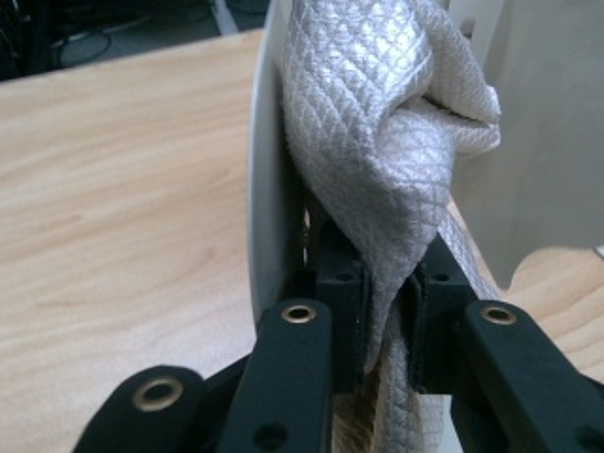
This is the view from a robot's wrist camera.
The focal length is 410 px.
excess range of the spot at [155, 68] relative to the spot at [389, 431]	290mm
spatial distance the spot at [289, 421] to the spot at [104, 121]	334mm
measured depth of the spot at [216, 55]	378mm
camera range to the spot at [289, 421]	50mm
